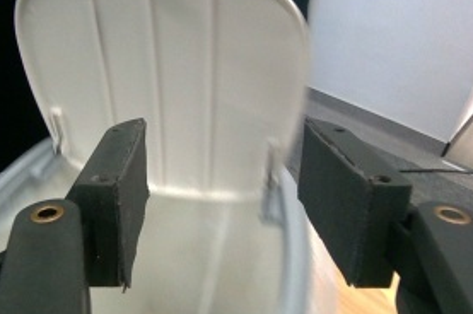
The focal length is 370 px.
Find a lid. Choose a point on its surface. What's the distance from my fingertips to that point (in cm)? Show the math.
Where the fingertips would meet: at (221, 149), depth ≈ 11.2 cm
Lid: at (164, 38), depth ≈ 19.9 cm
Ahead = object depth - fingertip depth = 19.9 - 11.2 = 8.7 cm
Right of the fingertips ≈ -2.4 cm
Down from the fingertips ≈ -5.4 cm
Total distance = √(ahead² + right² + down²) = √(8.7² + (-2.4)² + (-5.4)²) = 10.5 cm
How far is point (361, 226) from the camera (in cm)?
7.4
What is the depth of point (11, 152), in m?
1.297
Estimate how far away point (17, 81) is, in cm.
119.5
